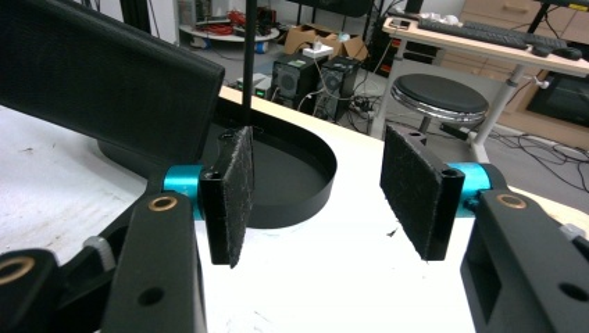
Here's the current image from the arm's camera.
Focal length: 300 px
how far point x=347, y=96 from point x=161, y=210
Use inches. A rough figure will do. Around 74 in.
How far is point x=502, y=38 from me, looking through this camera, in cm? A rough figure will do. Maybe 125 cm.
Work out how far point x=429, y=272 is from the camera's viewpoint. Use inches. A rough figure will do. Estimated at 10 in.
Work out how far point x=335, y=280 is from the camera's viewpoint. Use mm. I'd say 239 mm.
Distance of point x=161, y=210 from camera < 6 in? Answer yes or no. yes
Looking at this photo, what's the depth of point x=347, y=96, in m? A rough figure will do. It's 1.86 m away.
